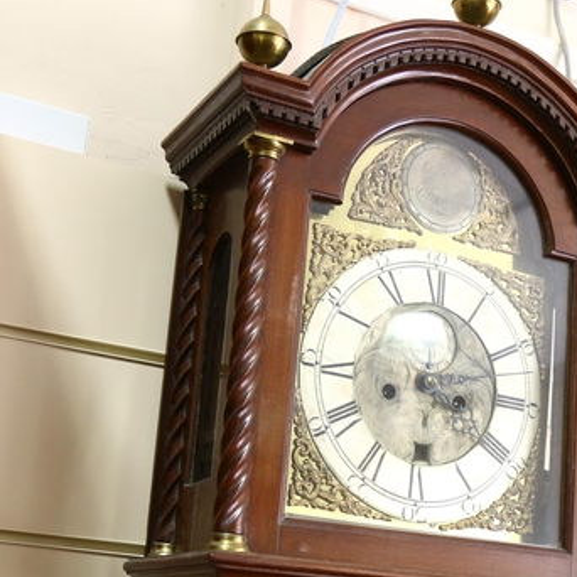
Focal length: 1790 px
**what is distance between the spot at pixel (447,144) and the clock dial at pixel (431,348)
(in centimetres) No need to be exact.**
23 cm

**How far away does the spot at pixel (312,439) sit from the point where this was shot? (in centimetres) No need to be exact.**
176 cm

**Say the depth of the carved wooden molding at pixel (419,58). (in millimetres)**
1858 mm

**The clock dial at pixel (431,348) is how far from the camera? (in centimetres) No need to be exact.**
185 cm

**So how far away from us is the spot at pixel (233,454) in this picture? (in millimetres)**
1700 mm

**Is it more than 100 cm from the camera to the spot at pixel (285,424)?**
Yes

